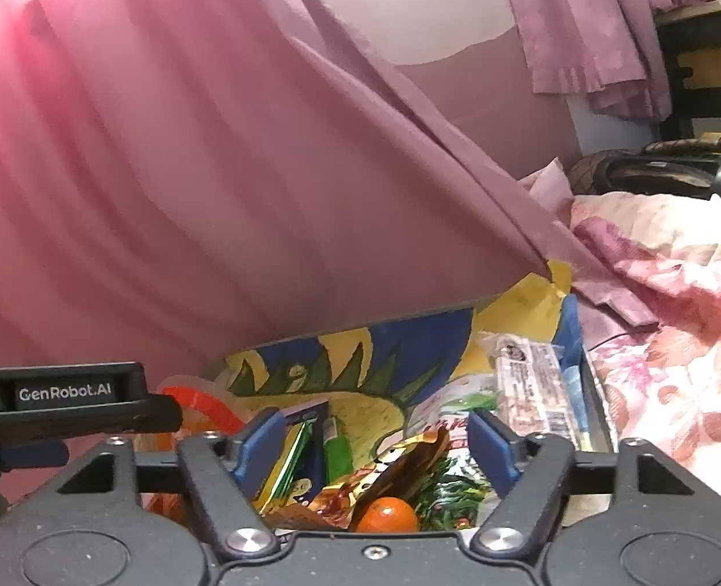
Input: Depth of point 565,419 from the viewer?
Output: Close to 0.177 m.
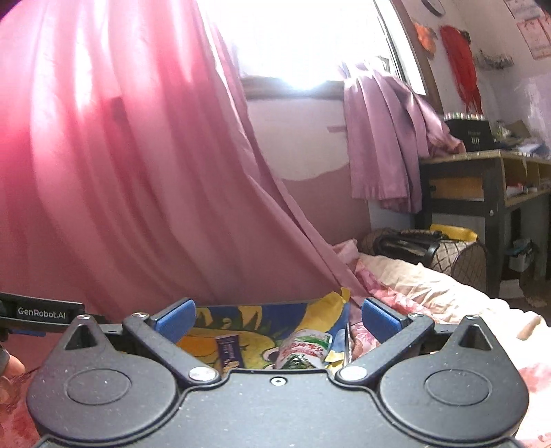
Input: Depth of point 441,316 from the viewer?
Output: Close to 0.315 m.
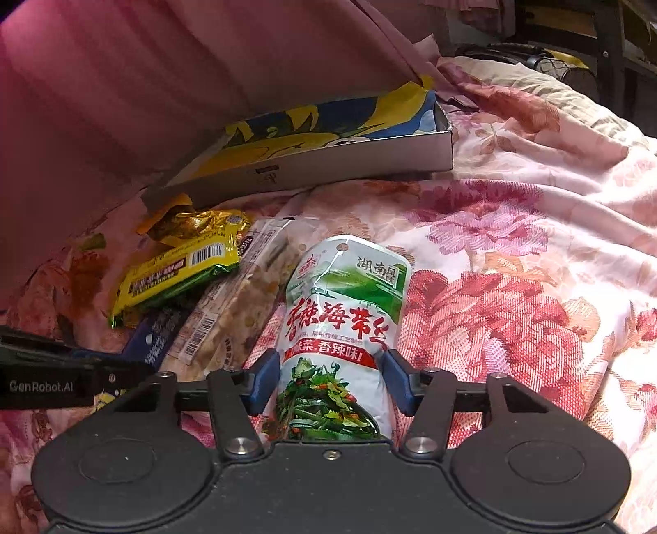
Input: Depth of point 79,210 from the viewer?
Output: Close to 0.410 m.
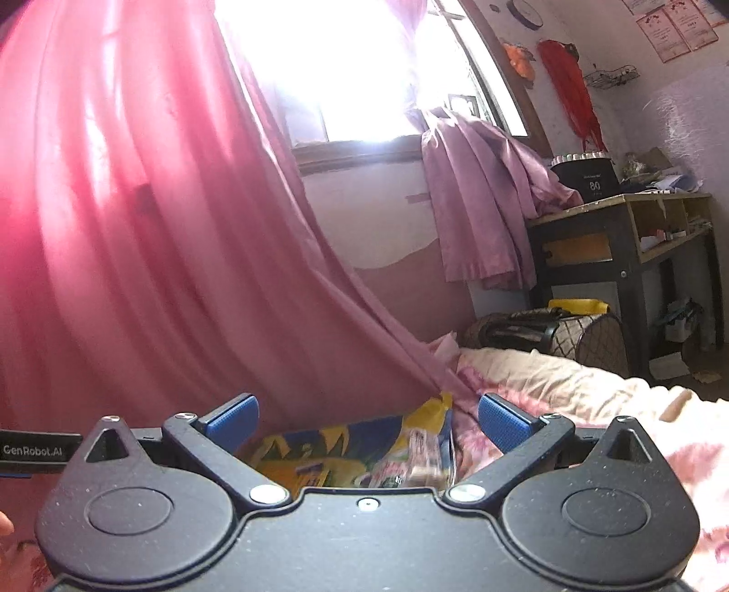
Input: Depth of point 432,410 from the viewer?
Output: Close to 0.520 m.
